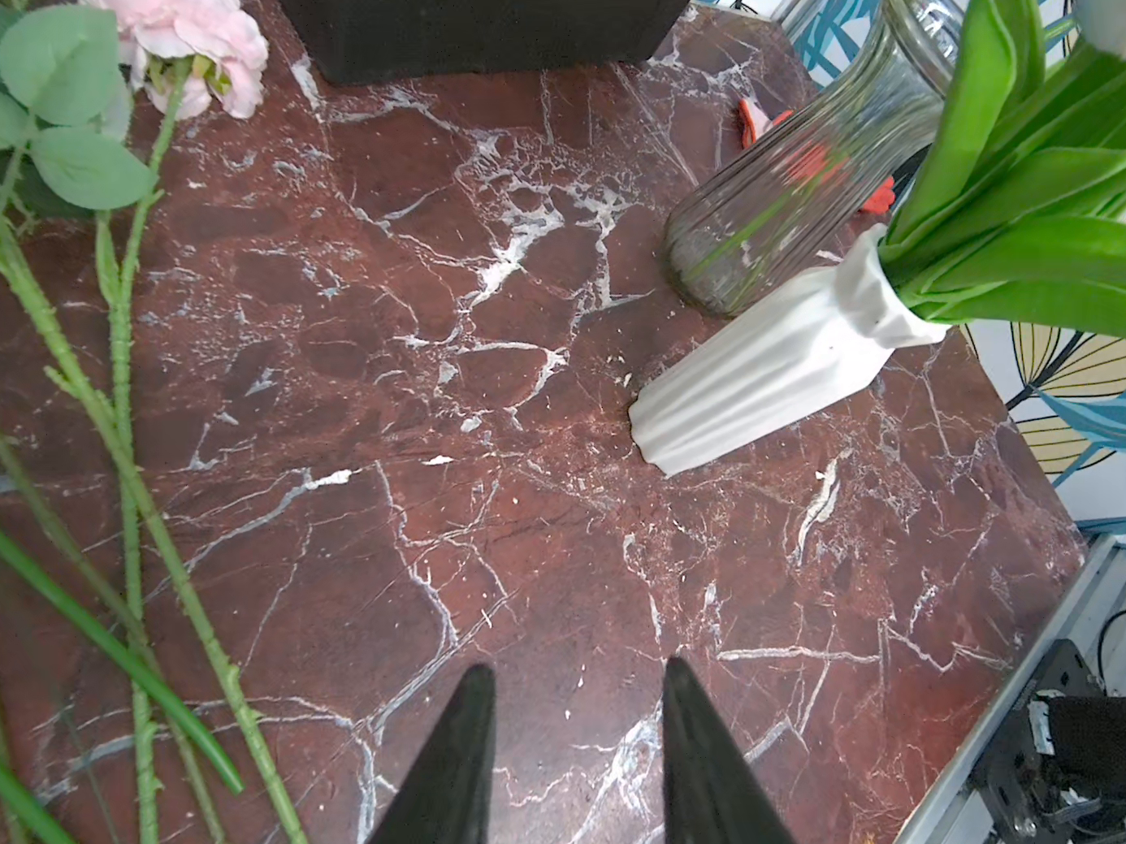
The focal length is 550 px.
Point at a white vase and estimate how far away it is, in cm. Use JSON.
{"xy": [802, 351], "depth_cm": 24.8}
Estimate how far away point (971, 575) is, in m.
0.47
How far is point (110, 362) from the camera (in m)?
0.24
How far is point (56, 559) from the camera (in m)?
0.21
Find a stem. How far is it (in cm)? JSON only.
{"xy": [54, 832], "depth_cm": 18.1}
